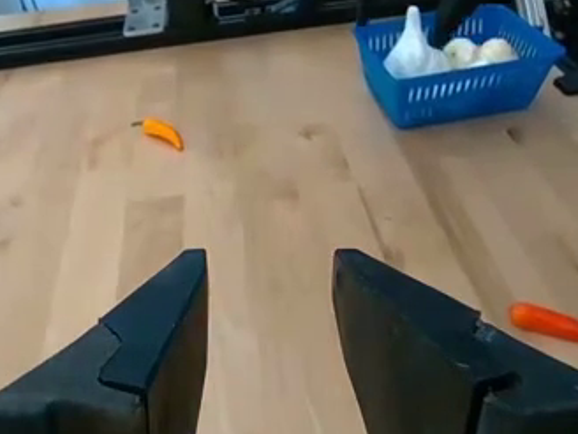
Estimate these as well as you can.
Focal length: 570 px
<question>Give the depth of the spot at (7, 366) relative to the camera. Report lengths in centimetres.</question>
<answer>34.9 centimetres from the camera.</answer>
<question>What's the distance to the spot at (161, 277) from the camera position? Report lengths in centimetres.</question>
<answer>9.1 centimetres from the camera.</answer>
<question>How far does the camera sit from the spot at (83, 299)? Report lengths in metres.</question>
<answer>I'd say 0.387 metres.</answer>
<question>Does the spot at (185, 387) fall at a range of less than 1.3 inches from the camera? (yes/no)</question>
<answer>No.</answer>
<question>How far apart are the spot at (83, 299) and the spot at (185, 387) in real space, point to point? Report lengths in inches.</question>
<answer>It's about 13.2 inches.</answer>
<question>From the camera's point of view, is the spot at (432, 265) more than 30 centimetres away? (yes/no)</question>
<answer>Yes.</answer>
